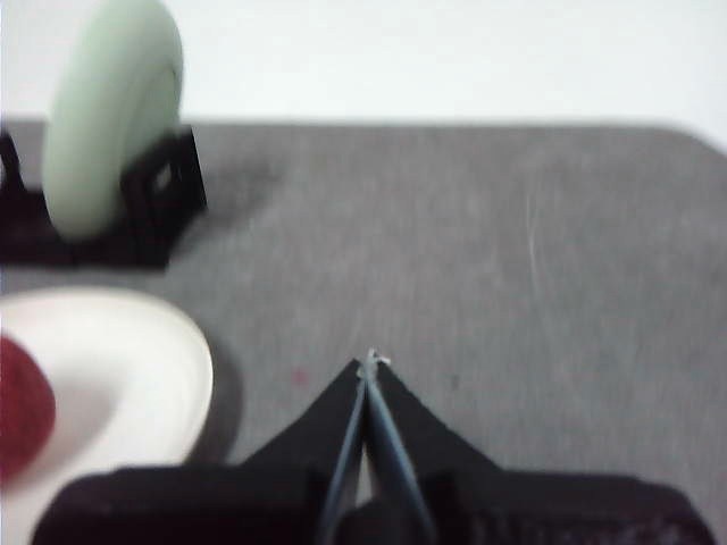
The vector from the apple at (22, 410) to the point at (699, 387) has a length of 345 mm.
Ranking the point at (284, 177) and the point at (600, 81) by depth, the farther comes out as the point at (600, 81).
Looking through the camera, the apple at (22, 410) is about 223 mm away.
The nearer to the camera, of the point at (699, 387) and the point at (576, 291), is the point at (699, 387).
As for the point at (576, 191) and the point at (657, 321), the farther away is the point at (576, 191).
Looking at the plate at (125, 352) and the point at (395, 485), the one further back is the plate at (125, 352).
